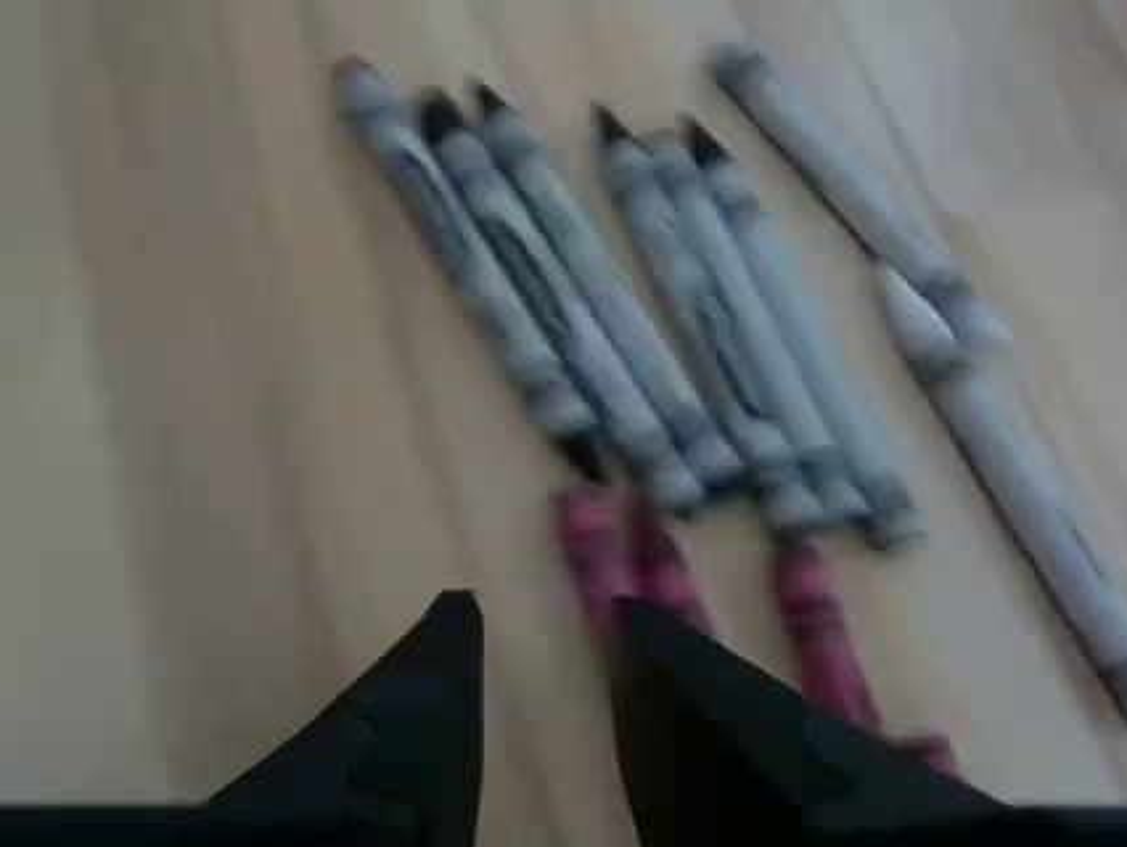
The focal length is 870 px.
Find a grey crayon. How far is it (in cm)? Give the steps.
Position in the image: (1011, 467)
Edges: (1001, 508), (1056, 475)
Size in pixels = sqrt((1056 - 1001)**2 + (508 - 475)**2) = 64 px
True size ~ 1.1 cm
Distance = focal length * true size / size in pixels = 870 * 1.1 / 64 = 15.0 cm
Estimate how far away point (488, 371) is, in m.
0.148
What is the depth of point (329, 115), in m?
0.162
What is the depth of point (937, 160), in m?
0.179
